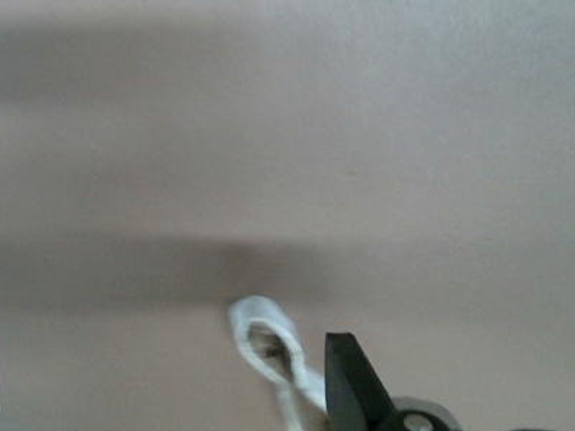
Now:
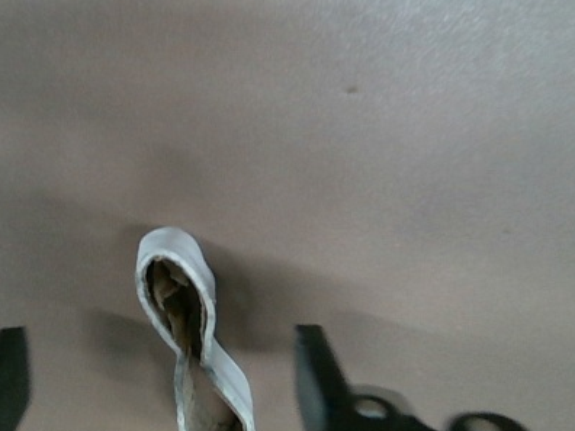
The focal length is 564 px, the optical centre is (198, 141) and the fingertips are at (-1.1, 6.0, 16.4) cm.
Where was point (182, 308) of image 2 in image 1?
[277, 350]
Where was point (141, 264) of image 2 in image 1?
[240, 328]
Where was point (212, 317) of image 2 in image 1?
[299, 352]
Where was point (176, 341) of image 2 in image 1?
[280, 375]
